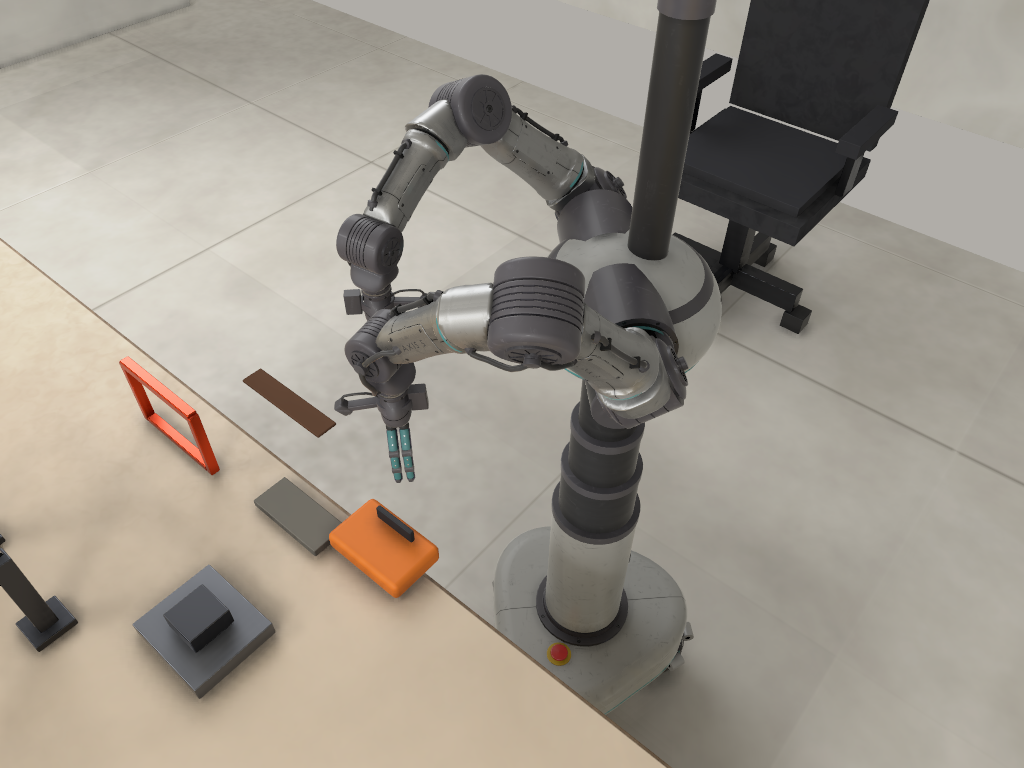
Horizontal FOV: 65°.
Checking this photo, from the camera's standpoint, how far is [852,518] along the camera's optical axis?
2.117m

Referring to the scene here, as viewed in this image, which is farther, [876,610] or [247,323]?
[247,323]

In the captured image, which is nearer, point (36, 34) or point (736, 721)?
point (736, 721)

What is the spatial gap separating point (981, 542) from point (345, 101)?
121.81 inches

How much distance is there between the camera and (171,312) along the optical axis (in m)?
2.668

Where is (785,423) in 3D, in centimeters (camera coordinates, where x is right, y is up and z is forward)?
(79.6, -11.5, 235.0)

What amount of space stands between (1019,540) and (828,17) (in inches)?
59.59

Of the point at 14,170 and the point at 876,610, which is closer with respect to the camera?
the point at 876,610

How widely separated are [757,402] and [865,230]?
3.543 ft

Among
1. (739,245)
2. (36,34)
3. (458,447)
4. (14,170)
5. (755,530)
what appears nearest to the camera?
(755,530)

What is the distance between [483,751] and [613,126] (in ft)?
10.171

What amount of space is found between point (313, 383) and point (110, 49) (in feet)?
9.094

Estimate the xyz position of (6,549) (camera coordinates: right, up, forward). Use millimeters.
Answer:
(-728, -238, 1164)

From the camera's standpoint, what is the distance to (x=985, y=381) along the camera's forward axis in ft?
8.142

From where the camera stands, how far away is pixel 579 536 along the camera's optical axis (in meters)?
1.354

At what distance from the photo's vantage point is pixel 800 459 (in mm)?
2256

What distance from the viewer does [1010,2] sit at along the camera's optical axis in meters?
3.234

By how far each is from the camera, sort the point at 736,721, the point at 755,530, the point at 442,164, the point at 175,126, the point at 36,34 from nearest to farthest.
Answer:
the point at 442,164 < the point at 736,721 < the point at 755,530 < the point at 175,126 < the point at 36,34

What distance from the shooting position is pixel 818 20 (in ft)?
7.594

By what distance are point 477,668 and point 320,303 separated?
187.9 centimetres

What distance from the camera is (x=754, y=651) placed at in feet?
6.080

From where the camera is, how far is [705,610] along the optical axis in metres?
1.925

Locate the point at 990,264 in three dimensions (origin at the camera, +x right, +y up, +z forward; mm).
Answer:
(1720, 429, 2903)
